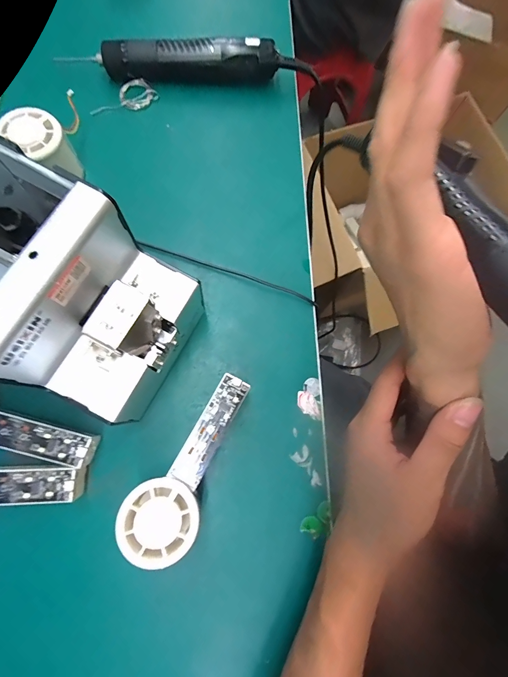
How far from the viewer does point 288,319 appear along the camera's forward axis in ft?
1.103

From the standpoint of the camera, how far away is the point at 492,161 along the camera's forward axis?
0.804 meters

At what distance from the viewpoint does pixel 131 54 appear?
1.195 feet

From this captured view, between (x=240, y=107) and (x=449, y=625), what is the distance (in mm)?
557

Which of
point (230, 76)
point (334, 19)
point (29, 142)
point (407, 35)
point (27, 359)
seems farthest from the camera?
point (334, 19)

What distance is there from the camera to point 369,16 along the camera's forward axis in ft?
2.279

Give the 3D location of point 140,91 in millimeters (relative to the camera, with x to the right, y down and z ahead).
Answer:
(-136, -295, 384)

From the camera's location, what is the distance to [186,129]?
40.6cm

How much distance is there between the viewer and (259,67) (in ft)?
1.237

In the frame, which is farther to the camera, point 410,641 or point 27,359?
point 410,641

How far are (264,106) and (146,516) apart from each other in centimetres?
46.3

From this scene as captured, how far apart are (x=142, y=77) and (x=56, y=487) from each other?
0.446 meters

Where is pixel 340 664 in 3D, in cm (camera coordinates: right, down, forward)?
(5.6, 21.2, 20.9)

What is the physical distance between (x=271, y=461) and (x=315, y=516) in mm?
62

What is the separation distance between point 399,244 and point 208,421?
0.197 m

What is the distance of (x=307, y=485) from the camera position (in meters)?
0.303

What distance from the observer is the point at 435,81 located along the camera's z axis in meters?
0.122

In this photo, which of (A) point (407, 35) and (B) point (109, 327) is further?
(B) point (109, 327)

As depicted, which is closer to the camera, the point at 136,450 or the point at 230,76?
the point at 136,450

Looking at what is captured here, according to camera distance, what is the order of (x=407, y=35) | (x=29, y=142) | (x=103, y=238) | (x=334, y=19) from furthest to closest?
1. (x=334, y=19)
2. (x=29, y=142)
3. (x=103, y=238)
4. (x=407, y=35)

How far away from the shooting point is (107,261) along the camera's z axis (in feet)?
0.819

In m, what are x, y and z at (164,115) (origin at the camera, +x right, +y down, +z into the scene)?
(-0.110, -0.275, 0.396)

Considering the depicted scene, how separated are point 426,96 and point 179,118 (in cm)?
36.7
